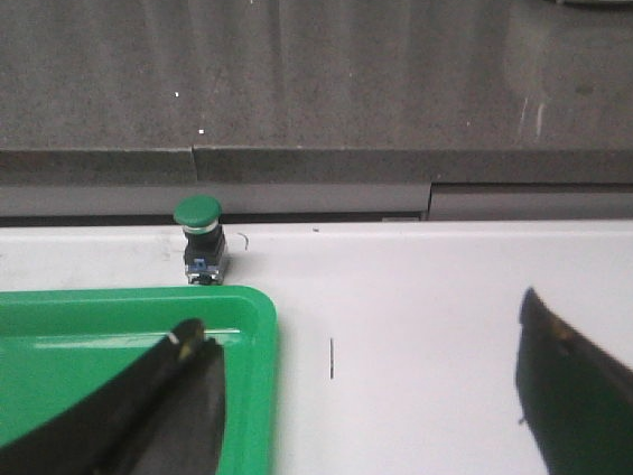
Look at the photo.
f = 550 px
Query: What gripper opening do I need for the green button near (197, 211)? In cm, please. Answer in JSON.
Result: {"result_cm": 3.7}
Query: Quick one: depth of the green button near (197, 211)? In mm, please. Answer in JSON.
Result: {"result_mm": 461}
